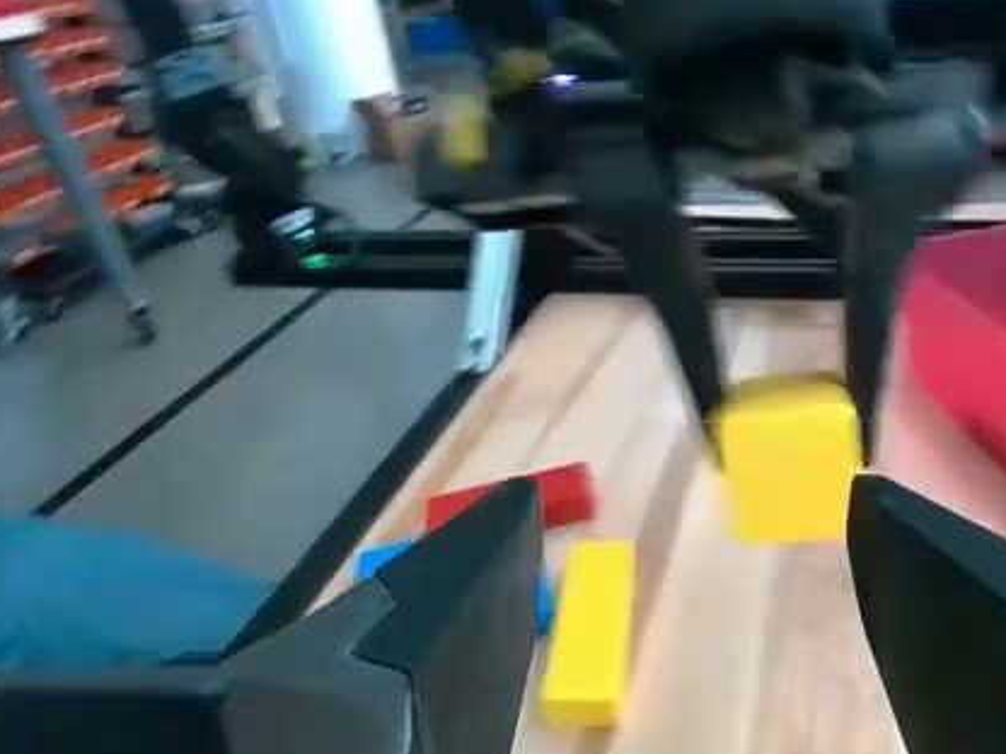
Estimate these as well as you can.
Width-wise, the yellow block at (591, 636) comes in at 2.7 centimeters.
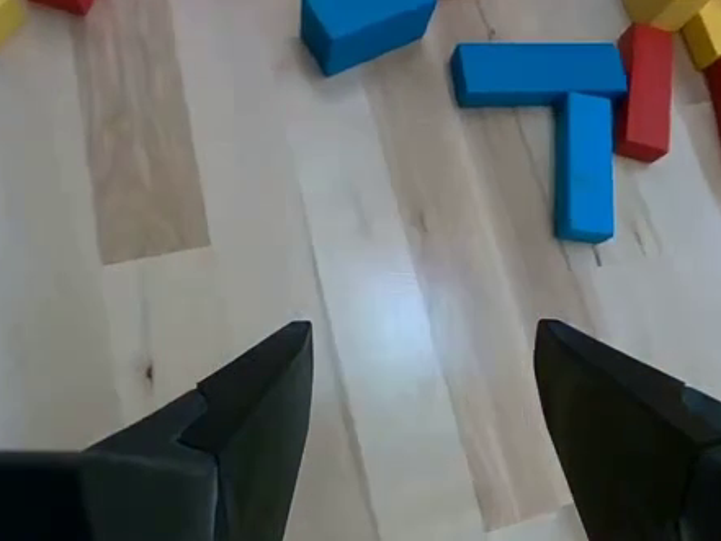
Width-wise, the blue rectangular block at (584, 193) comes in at 2.7 centimeters.
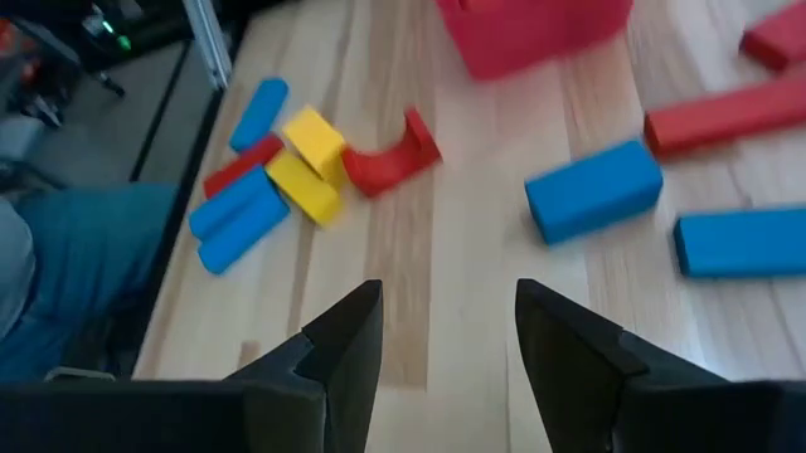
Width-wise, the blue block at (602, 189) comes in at 3.7 centimeters.
